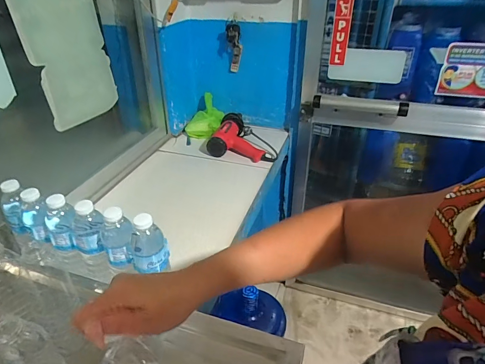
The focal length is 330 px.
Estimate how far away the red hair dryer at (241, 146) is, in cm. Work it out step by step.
Edge pixels: (205, 144), (278, 154)
Actual size ~ 25.7 cm
Size in the image = sqrt((278 - 205)**2 + (154 - 144)**2) = 74 px
Distance from the camera = focal length * actual size / size in the image = 330 * 25.7 / 74 = 114.6 cm
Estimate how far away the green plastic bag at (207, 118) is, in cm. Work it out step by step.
Edge pixels: (212, 95), (188, 136)
Actual size ~ 18.3 cm
Size in the image = sqrt((212 - 188)**2 + (136 - 95)**2) = 48 px
Distance from the camera = focal length * actual size / size in the image = 330 * 18.3 / 48 = 125.8 cm
